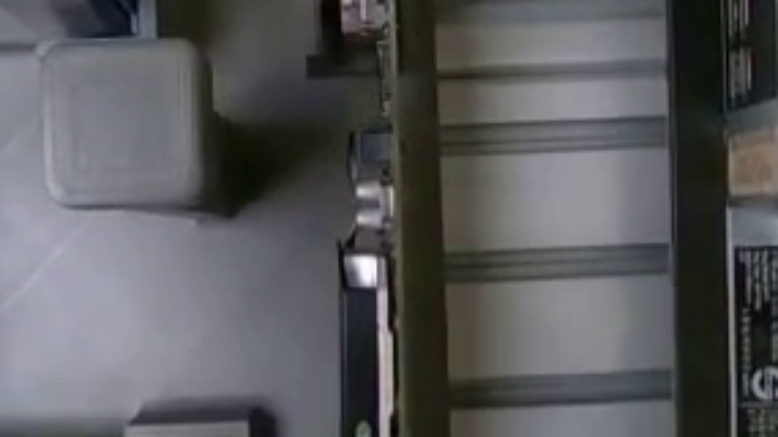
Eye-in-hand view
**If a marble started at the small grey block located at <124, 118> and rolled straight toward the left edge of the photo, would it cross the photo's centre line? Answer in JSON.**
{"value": "no"}

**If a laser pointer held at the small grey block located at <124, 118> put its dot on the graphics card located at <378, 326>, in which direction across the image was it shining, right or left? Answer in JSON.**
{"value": "right"}

